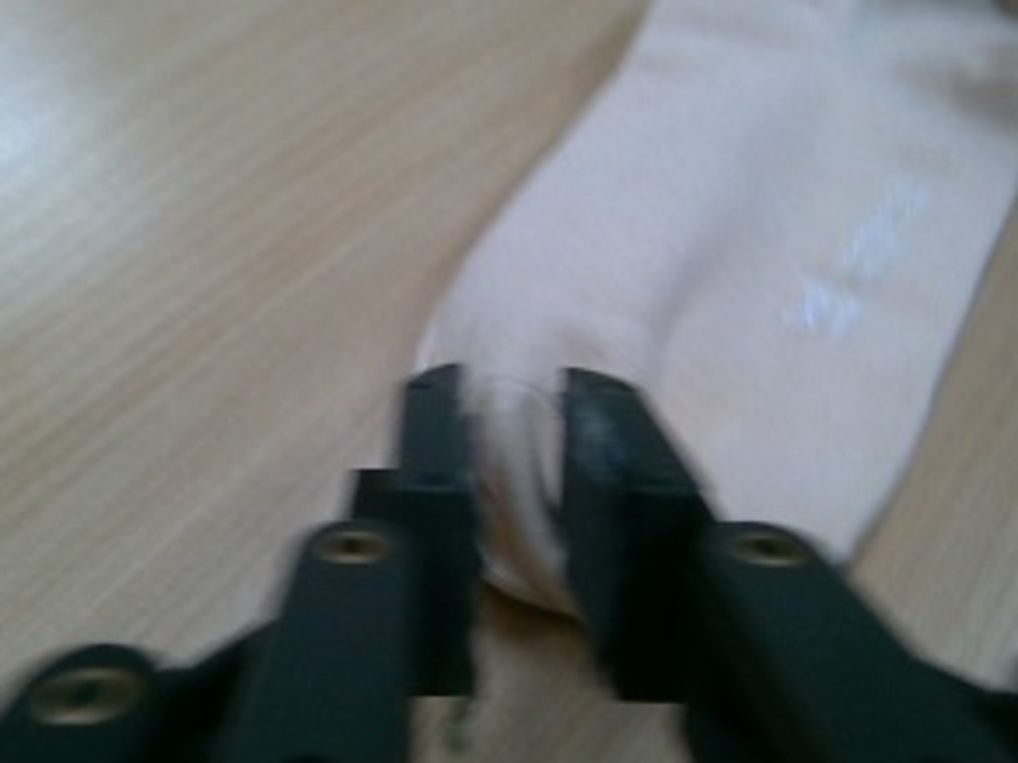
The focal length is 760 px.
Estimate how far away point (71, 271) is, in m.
0.147
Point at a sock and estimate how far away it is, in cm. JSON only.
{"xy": [732, 253], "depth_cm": 14.2}
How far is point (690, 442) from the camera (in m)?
0.115
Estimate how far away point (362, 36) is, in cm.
18.9
